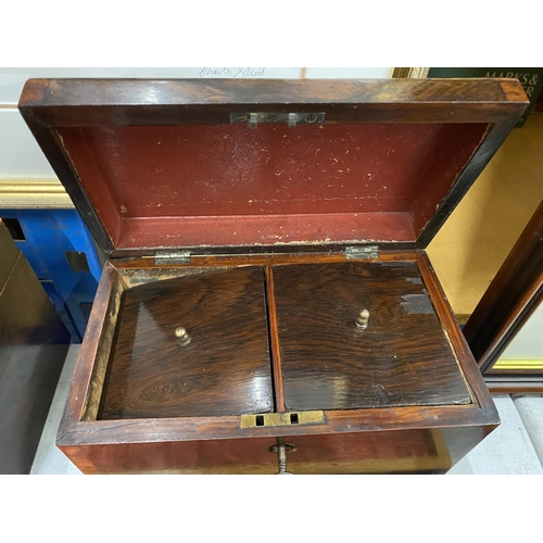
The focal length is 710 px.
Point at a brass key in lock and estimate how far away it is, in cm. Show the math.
Pixel: (282, 454)
Endpoints: (281, 438), (283, 474)
Apparent span = sqrt((283 - 281)^2 + (474 - 438)^2) = 36 px
True span: about 1.5 cm
Depth = focal length * true span / apparent span = 710 * 1.5 / 36 = 29.6 cm
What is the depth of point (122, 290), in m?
0.359
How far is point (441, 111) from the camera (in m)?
0.280
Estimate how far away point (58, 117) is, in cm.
27.5
